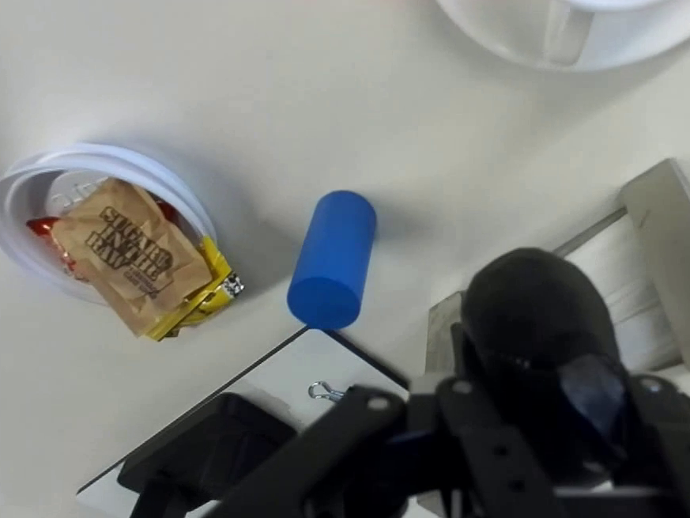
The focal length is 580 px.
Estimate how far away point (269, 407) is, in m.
0.371
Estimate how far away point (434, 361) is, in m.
0.282
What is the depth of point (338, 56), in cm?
22.1
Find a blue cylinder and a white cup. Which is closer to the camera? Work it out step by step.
Blue cylinder: pixel (328, 281), depth ≈ 21.9 cm
White cup: pixel (563, 43), depth ≈ 17.2 cm
Comparison: 17.2 < 21.9
Answer: white cup
